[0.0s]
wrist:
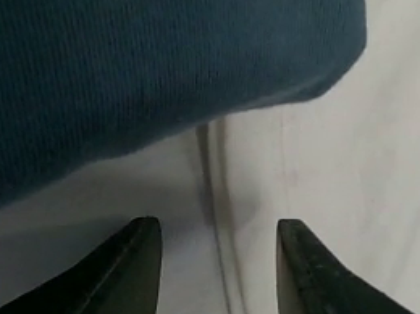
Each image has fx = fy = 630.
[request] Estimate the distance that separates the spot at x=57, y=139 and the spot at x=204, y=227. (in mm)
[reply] approximately 79 millimeters
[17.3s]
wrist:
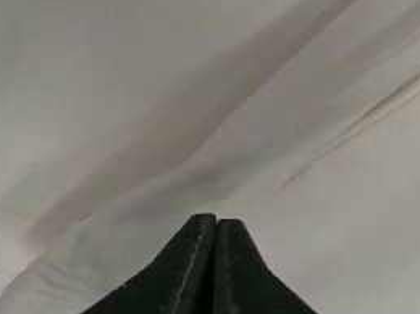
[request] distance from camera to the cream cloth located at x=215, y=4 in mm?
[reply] approximately 149 millimeters
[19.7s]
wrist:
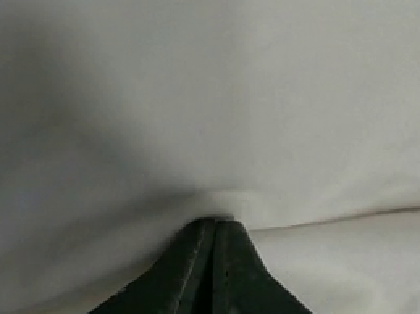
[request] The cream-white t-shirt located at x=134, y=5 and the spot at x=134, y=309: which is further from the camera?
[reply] the cream-white t-shirt located at x=134, y=5
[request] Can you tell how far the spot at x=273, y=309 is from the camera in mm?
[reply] approximately 88 millimeters
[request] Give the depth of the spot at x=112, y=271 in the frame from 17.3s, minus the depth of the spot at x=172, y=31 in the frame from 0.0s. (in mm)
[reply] 100 millimeters
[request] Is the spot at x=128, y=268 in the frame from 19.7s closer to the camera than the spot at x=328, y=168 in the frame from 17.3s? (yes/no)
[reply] yes
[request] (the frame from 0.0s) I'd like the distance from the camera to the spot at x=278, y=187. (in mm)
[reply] approximately 164 millimeters
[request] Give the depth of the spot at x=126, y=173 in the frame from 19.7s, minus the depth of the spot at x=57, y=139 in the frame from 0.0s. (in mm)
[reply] 44 millimeters
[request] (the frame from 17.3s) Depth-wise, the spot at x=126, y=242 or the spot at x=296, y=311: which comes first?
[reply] the spot at x=296, y=311
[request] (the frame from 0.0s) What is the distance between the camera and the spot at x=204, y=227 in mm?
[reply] approximately 158 millimeters
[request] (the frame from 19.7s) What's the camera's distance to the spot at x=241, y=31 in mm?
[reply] approximately 126 millimeters
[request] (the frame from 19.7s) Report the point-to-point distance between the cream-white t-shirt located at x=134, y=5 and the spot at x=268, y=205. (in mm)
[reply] approximately 62 millimeters
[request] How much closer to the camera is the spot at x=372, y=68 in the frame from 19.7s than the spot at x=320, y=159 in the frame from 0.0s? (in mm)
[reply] 22 millimeters
